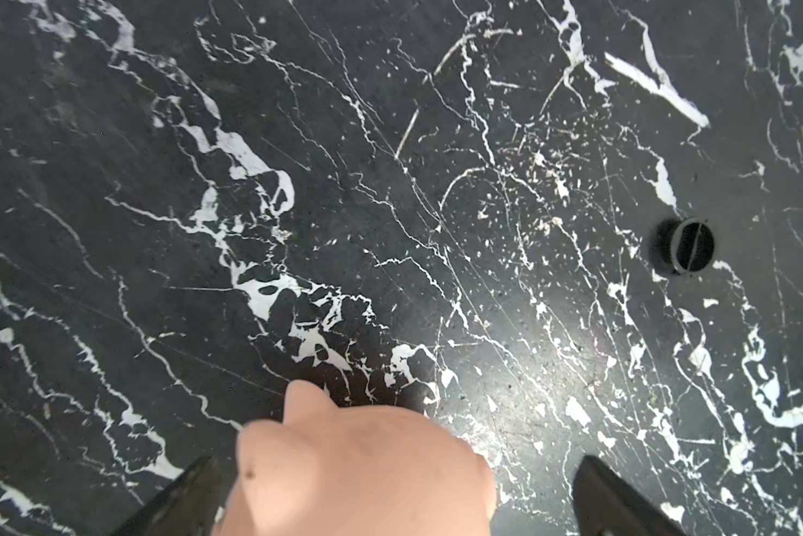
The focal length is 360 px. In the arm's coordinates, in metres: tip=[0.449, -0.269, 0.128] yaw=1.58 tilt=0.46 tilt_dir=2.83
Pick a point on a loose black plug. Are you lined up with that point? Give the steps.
Loose black plug: pixel (686, 246)
Where the gripper would land: (370, 362)
Gap right in the image ≈ 0.198 m
Gap up in the image ≈ 0.060 m
Image right, in the arm's axes = (cos(yaw), sin(yaw)) = (cos(1.58), sin(1.58)) = (-0.009, 1.000)
Image up, in the arm's axes = (-sin(yaw), cos(yaw)) = (-1.000, -0.009)
Move = gap right * image right + gap up * image up = 0.198 * (-0.009, 1.000) + 0.060 * (-1.000, -0.009) = (-0.062, 0.197) m
New position = tip + move = (0.449, -0.269) + (-0.062, 0.197) = (0.387, -0.072) m
Distance to move = sqrt((-0.062)^2 + 0.197^2) = 0.207 m
Lined up (within 0.02 m)? 0.207 >= 0.02, so no
